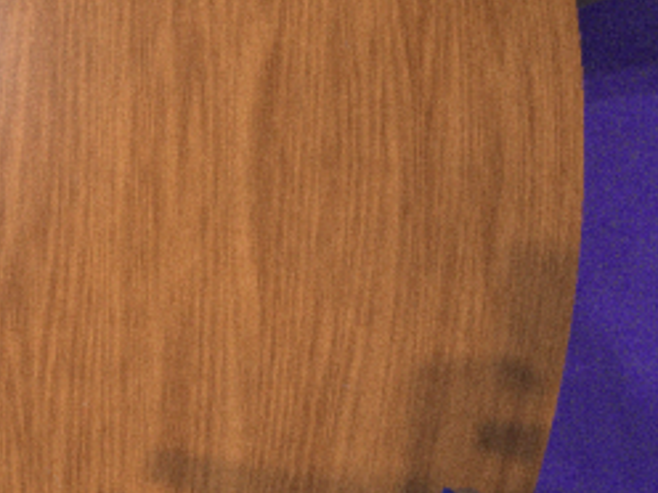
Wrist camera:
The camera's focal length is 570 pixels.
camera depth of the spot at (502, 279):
18.8 cm
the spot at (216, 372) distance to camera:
15.8 cm
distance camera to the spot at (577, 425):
47.4 cm
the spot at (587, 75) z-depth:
47.4 cm
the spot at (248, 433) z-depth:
16.3 cm
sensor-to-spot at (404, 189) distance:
17.2 cm
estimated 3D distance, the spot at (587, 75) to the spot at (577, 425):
30.1 cm
